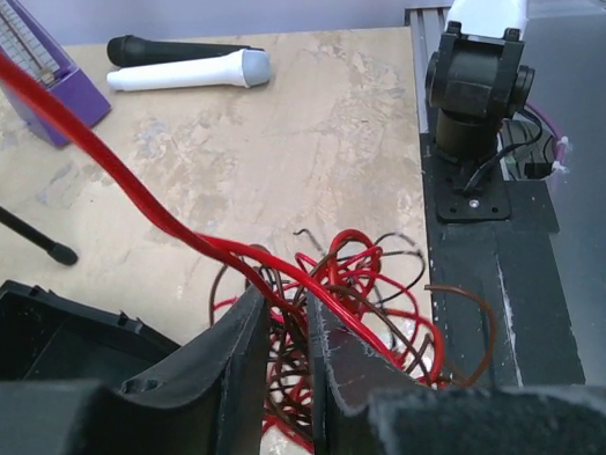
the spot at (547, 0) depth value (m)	0.62
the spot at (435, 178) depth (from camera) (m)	0.47
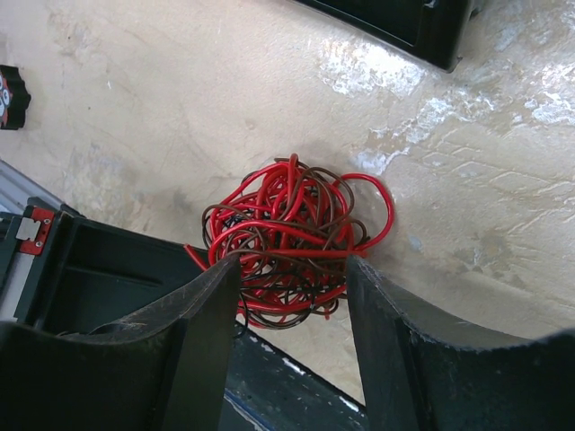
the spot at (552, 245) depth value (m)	0.15
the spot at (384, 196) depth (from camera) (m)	0.18
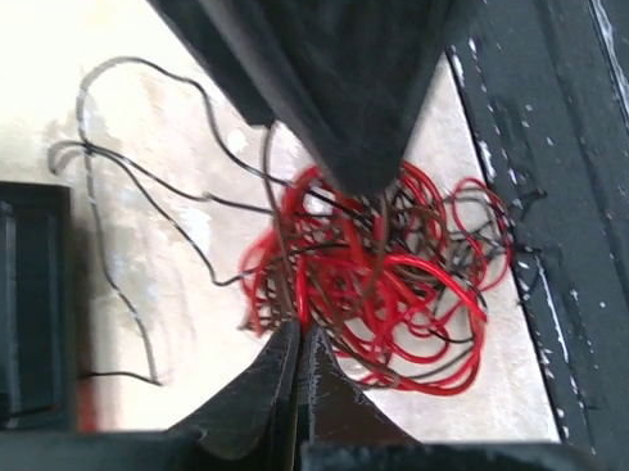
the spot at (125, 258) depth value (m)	0.26
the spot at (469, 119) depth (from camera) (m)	0.23
